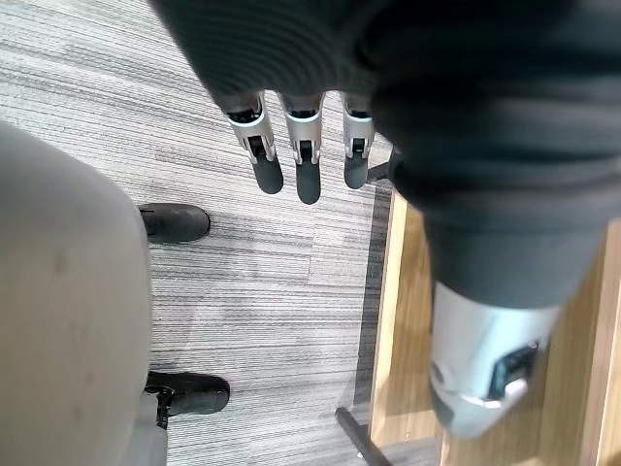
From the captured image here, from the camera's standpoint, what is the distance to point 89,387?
0.117 metres

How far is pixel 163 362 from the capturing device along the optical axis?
511 mm

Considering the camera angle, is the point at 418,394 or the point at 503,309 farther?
the point at 418,394

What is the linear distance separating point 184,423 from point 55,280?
54.5 cm

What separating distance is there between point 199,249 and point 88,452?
433mm

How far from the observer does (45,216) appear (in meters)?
0.113

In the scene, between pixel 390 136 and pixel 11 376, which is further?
pixel 11 376

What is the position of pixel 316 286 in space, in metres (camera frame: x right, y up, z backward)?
(-0.004, -0.096, -0.620)

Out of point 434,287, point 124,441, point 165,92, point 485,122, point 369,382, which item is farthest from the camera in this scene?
point 369,382

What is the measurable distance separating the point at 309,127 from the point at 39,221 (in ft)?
0.372

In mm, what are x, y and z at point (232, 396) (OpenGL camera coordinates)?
(-166, -297, -562)

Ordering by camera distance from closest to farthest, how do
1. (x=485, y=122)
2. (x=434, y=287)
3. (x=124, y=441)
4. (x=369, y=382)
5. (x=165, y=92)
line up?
(x=485, y=122) → (x=434, y=287) → (x=124, y=441) → (x=165, y=92) → (x=369, y=382)

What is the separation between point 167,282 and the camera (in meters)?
0.506

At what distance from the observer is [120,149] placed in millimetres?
471

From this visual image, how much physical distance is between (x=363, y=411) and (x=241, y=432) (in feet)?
0.916

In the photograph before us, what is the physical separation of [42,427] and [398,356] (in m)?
0.562

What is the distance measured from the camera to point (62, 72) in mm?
437

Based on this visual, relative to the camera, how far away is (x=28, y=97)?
42.2 centimetres

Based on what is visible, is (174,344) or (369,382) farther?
(369,382)

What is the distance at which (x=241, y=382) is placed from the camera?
0.567m

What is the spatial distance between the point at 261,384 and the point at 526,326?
604 millimetres

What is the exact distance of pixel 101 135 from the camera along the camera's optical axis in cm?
46.0

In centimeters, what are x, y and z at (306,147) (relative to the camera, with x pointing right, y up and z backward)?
(-0.7, 5.0, -15.5)
